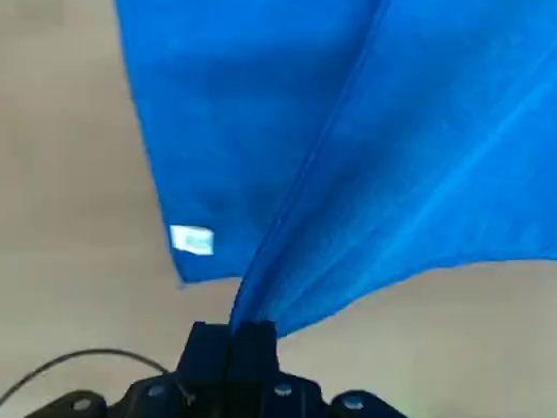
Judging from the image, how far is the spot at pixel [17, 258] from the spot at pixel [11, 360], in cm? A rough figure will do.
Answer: 15
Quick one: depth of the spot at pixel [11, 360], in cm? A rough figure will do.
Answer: 43
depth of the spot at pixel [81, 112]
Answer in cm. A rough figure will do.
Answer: 30
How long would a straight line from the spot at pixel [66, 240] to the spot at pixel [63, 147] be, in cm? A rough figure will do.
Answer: 9
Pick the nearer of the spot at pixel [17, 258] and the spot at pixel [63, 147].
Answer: spot at pixel [63, 147]
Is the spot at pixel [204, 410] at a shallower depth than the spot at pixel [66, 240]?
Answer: Yes.
